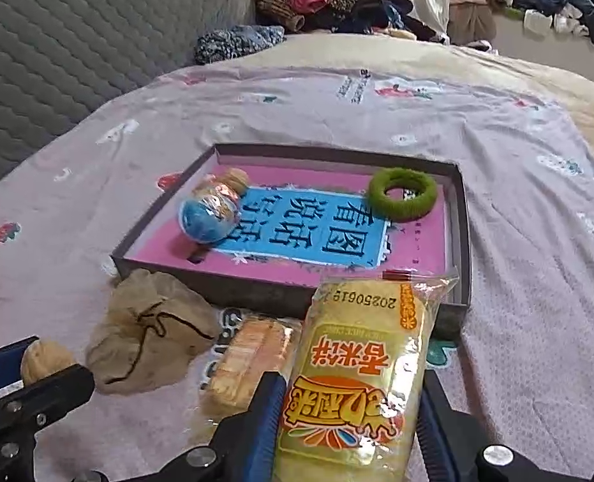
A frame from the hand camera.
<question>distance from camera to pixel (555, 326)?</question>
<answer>I'd estimate 25.5 centimeters.</answer>
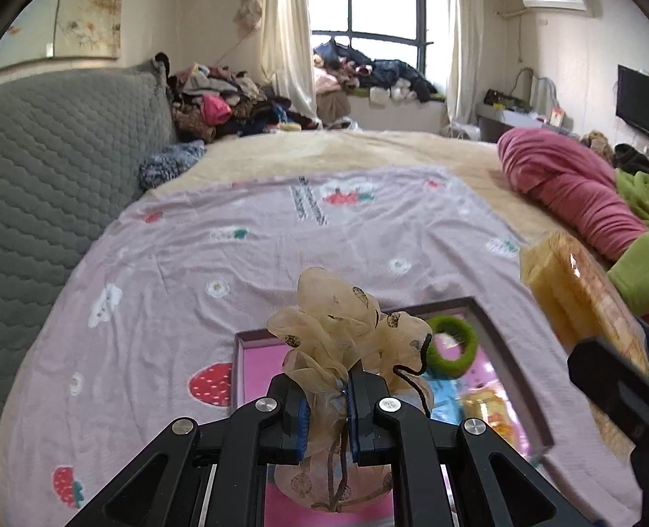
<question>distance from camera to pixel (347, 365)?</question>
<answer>I'd estimate 9.1 centimeters.</answer>
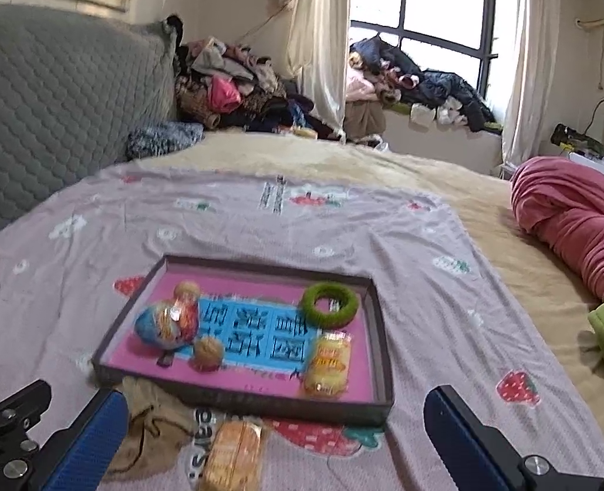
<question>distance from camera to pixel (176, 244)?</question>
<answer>I'd estimate 57.6 centimeters.</answer>
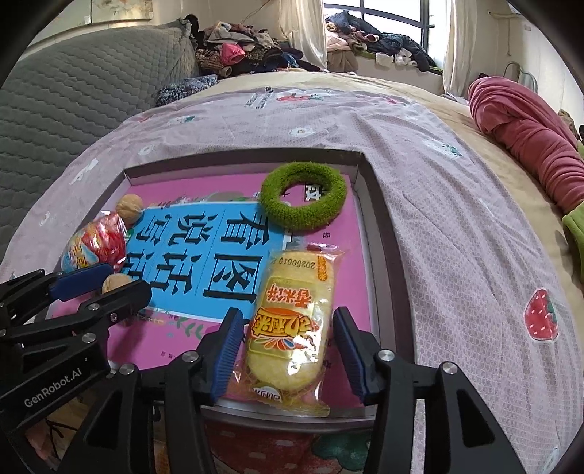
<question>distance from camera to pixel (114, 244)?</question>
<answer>I'd estimate 14.6 centimeters.</answer>
